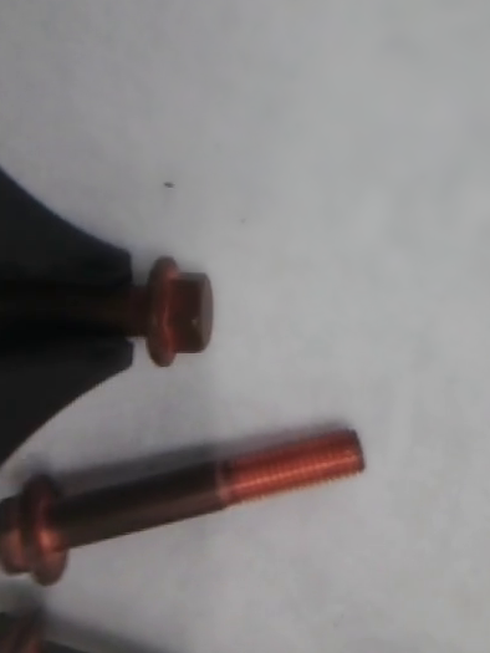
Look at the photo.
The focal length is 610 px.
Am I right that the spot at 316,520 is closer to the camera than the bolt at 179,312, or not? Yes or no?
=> No
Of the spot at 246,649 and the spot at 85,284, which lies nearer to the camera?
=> The spot at 85,284
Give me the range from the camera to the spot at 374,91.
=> Roughly 11.9cm
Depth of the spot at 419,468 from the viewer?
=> Roughly 12.7cm
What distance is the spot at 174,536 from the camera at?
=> Roughly 13.5cm
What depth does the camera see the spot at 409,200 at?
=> Roughly 12.1cm
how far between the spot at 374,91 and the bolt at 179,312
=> Roughly 5.8cm
